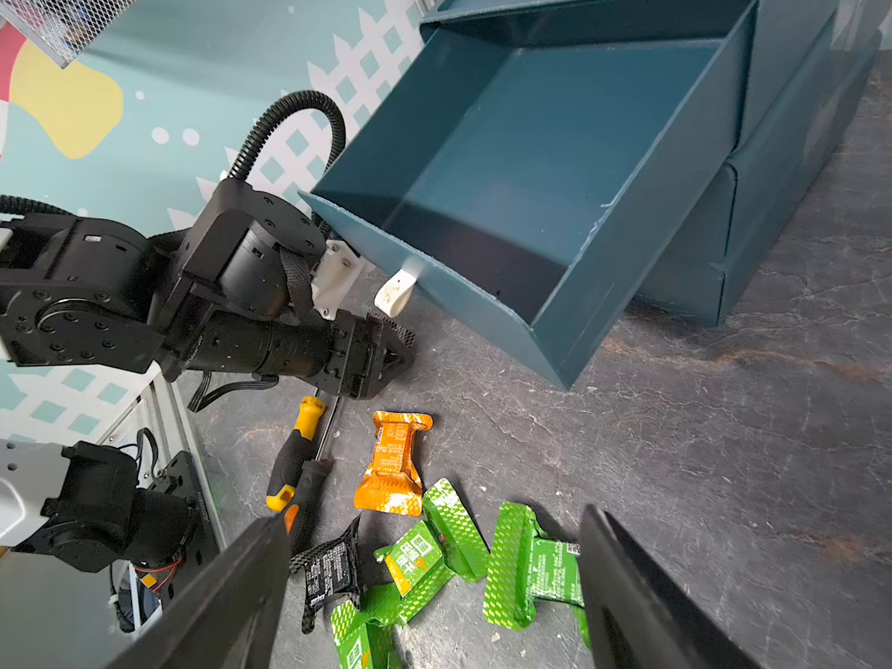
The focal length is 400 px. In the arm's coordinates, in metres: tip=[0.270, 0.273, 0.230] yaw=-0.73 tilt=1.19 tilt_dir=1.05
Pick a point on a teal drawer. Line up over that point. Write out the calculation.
Teal drawer: at (665, 184)
Spot straight below the gripper: (589, 620)
Error right in the image ≈ 0.088 m
Error up in the image ≈ 0.112 m
Image right, in the arm's axes = (cos(yaw), sin(yaw)) = (cos(-0.73), sin(-0.73)) = (0.745, -0.667)
Image up, in the arm's axes = (-sin(yaw), cos(yaw)) = (0.667, 0.745)
Move = error right × image right + error up × image up = 0.088 × (0.745, -0.667) + 0.112 × (0.667, 0.745) = (0.140, 0.025) m
New position = tip + move = (0.270, 0.273) + (0.140, 0.025) = (0.410, 0.298) m
Length of the move = √(0.140² + 0.025²) = 0.142 m
Lined up before the move (within 0.02 m)? 0.142 ≥ 0.02, so no
